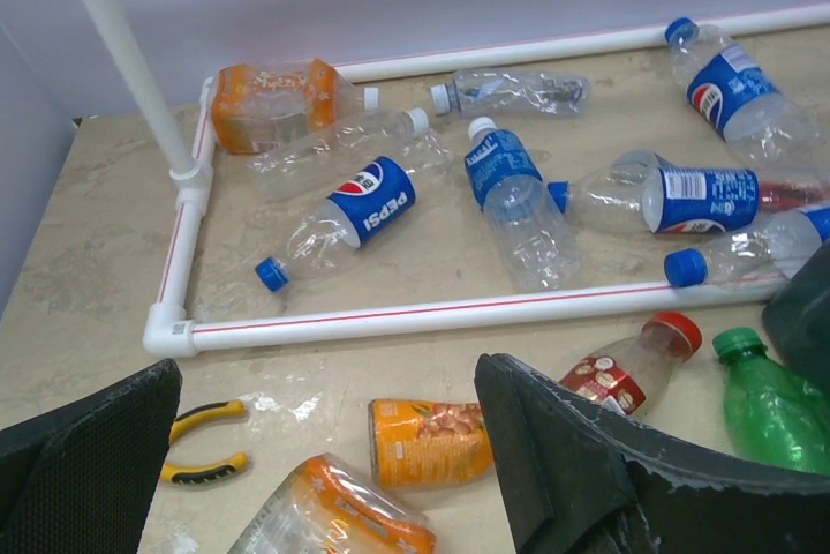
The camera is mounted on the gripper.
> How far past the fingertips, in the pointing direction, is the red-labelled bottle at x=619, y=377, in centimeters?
10.4 centimeters
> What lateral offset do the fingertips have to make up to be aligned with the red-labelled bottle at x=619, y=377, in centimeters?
19.2 centimeters to the right
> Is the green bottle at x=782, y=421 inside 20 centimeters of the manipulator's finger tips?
no
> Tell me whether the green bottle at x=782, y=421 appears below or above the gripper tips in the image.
below
